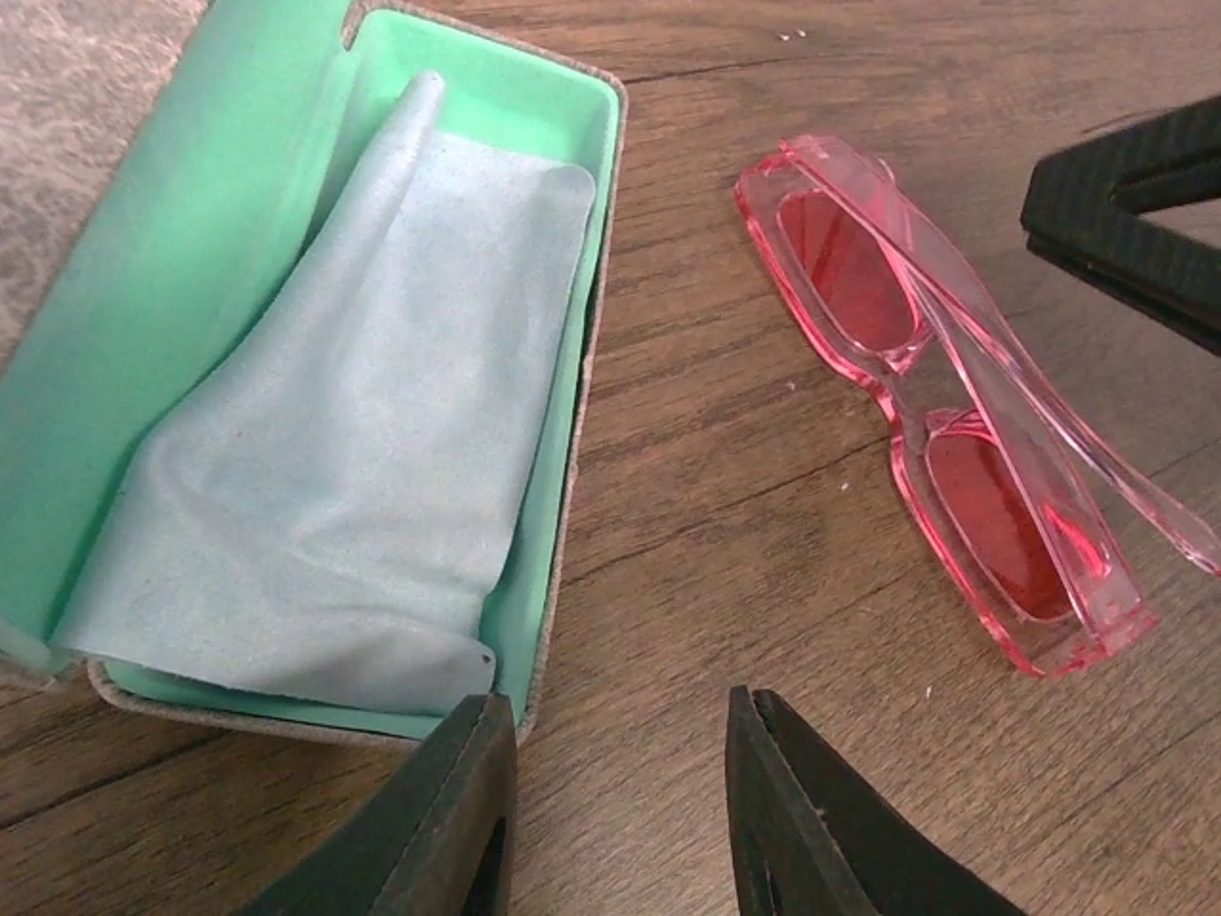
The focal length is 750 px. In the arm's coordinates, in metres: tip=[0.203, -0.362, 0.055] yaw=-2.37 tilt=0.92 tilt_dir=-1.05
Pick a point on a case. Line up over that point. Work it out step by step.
Case: at (243, 153)
Going straight down, the gripper lands at: (546, 762)
Error right in the image ≈ -0.064 m
Error up in the image ≈ 0.092 m
Image right, in the arm's axes = (cos(yaw), sin(yaw)) = (cos(-2.37), sin(-2.37)) = (-0.717, -0.697)
Image up, in the arm's axes = (-sin(yaw), cos(yaw)) = (0.697, -0.717)
Move = error right × image right + error up × image up = -0.064 × (-0.717, -0.697) + 0.092 × (0.697, -0.717) = (0.110, -0.021) m
Goal = tip + move = (0.203, -0.362) + (0.110, -0.021) = (0.313, -0.383) m
Length of the move = √(0.110² + (-0.021)²) = 0.112 m
Lined up before moving (within 0.02 m)? 0.112 ≥ 0.02, so no
